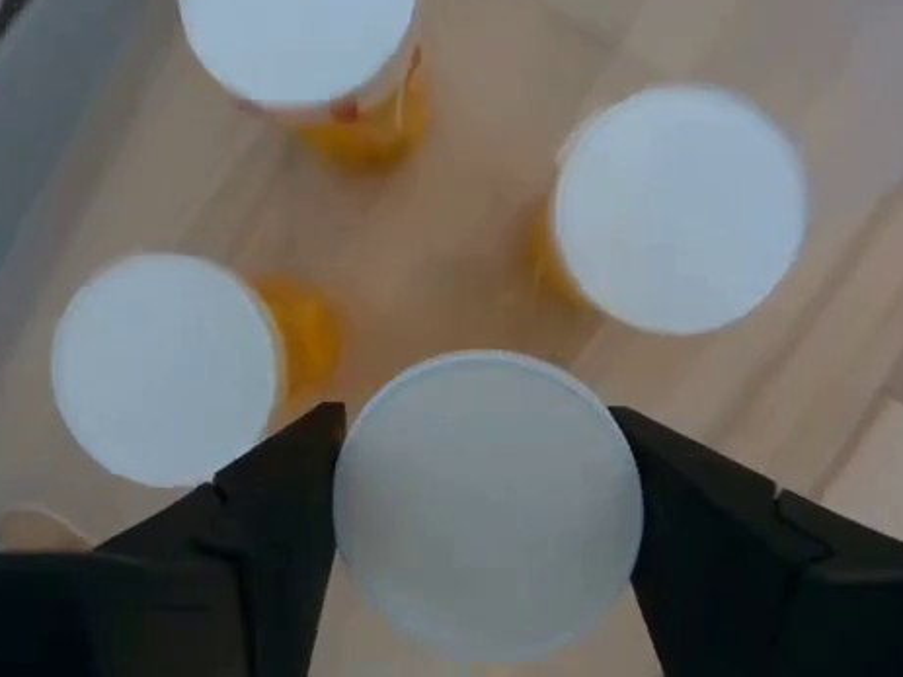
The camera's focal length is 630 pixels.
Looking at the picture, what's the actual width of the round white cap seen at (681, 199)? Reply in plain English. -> Roughly 4.2cm.
